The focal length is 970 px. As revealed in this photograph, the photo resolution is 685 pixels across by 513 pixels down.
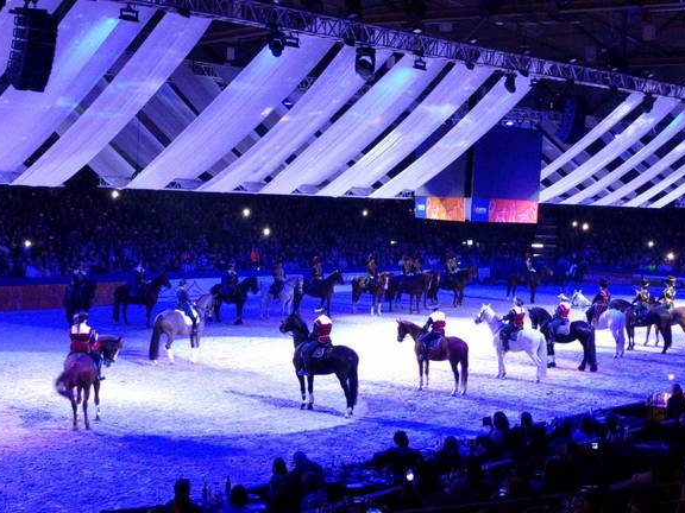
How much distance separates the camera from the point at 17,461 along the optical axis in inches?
492

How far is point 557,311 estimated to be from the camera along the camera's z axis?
69.5 ft

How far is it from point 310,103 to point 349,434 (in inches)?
597

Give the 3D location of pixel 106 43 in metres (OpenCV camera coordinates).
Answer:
(-5.47, -4.95, 22.57)

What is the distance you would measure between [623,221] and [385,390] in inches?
1496

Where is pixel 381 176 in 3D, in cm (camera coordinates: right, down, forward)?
(137, -284, 3440)

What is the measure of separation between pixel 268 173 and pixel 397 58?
18.1ft

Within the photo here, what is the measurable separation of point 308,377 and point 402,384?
3150 millimetres

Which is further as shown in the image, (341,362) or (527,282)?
(527,282)

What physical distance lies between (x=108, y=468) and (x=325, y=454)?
9.42 ft

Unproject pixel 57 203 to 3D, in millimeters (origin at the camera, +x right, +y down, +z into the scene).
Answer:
(-10069, -1871, 34412)

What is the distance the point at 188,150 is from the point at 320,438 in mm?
15359

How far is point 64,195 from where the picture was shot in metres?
34.7

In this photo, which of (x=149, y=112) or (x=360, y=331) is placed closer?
(x=360, y=331)

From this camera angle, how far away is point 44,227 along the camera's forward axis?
3373 cm

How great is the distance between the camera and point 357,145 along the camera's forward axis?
103ft

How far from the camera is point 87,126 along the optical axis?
25.0m

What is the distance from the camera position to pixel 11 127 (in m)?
24.0

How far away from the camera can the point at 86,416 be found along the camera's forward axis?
561 inches

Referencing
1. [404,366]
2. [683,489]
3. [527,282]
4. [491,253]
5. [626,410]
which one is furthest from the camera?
[491,253]

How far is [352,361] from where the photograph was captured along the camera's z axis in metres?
15.6

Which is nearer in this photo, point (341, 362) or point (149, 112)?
point (341, 362)

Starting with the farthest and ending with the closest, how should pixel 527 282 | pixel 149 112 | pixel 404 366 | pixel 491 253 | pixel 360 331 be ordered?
1. pixel 491 253
2. pixel 527 282
3. pixel 149 112
4. pixel 360 331
5. pixel 404 366
